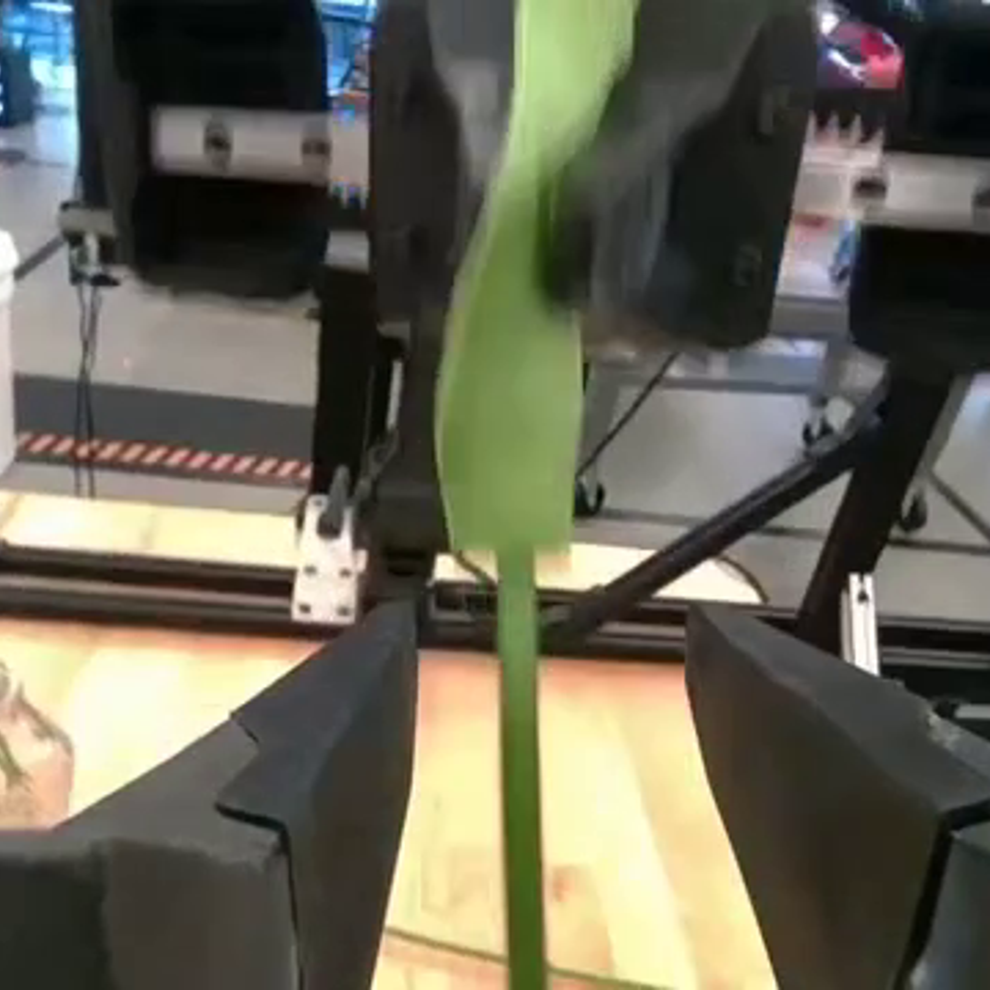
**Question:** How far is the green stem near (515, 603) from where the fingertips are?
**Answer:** 0.9 cm.

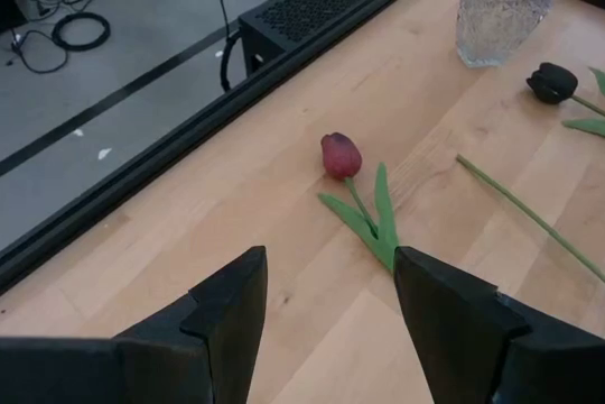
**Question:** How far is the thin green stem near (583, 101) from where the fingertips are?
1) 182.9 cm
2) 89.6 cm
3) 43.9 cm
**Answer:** 3

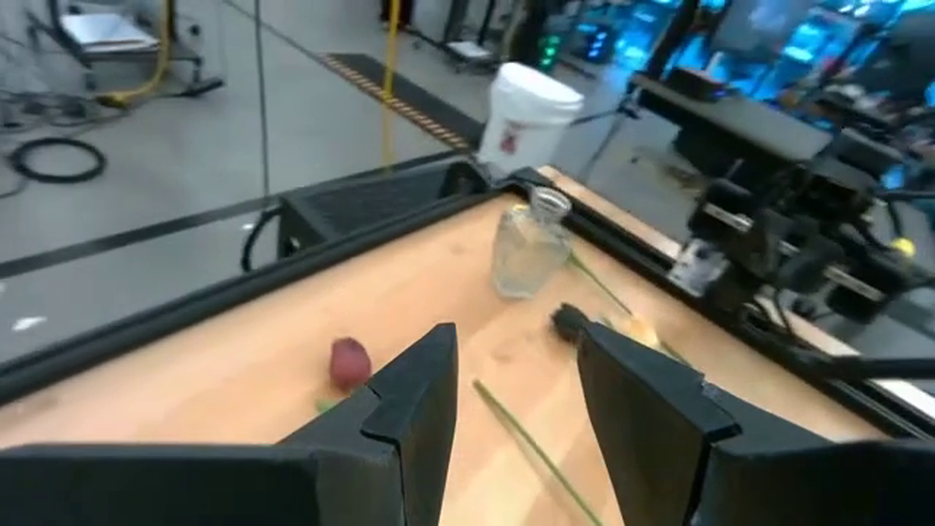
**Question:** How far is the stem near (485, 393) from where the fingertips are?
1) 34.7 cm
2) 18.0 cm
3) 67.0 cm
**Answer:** 1

